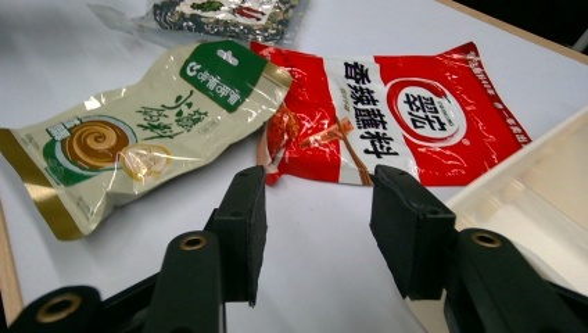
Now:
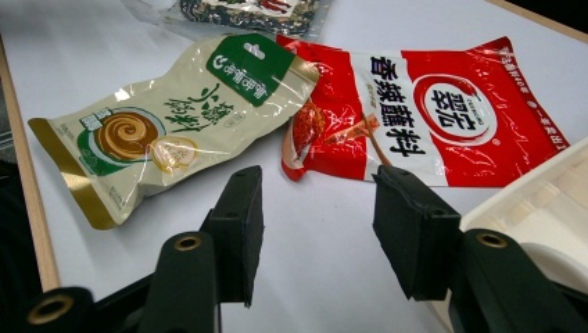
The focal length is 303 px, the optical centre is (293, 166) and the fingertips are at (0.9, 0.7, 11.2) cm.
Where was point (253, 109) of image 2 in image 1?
[227, 115]
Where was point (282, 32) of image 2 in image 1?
[256, 39]
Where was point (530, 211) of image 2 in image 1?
[497, 207]
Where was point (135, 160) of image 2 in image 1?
[104, 168]
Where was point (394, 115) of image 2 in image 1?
[367, 118]
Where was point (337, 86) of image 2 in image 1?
[311, 91]
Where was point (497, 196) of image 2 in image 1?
[464, 192]
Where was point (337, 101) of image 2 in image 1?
[311, 106]
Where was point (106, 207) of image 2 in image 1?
[72, 218]
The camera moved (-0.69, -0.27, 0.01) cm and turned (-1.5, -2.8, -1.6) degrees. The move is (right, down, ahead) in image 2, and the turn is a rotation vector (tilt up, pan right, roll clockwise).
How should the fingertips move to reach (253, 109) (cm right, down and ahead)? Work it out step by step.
Match in image 1: (227, 115)
Lens distortion: small
With the camera's turn undone = (227, 115) rotated by (1.5, 2.8, 1.6) degrees = (244, 106)
Disparity in x = 244 - 253 = -9 px, too small to triangulate
Depth: about 22.7 cm
Right of the camera = (x - centre x) * depth / focal length = (253 - 293) * 22.7 / 303 = -3.0 cm
Down from the camera = (y - centre y) * depth / focal length = (109 - 166) * 22.7 / 303 = -4.3 cm
Offset = (right, down, depth) - fingertips = (-3.0, -4.3, 22.7) - (0.9, 0.7, 11.2) = (-3.9, -5.0, 11.5) cm
Between the fingers? no
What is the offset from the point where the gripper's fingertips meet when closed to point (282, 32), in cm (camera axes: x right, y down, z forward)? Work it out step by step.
Match in image 1: (256, 39)
Lens distortion: small
With the camera's turn undone = (256, 39) rotated by (1.5, 2.8, 1.6) degrees = (274, 29)
Disparity in x = 274 - 282 = -8 px, too small to triangulate
Depth: about 30.0 cm
Right of the camera = (x - centre x) * depth / focal length = (282 - 293) * 30.0 / 303 = -1.1 cm
Down from the camera = (y - centre y) * depth / focal length = (32 - 166) * 30.0 / 303 = -13.3 cm
Offset = (right, down, depth) - fingertips = (-1.1, -13.3, 30.0) - (0.9, 0.7, 11.2) = (-2.0, -14.0, 18.8) cm
Between the fingers? no
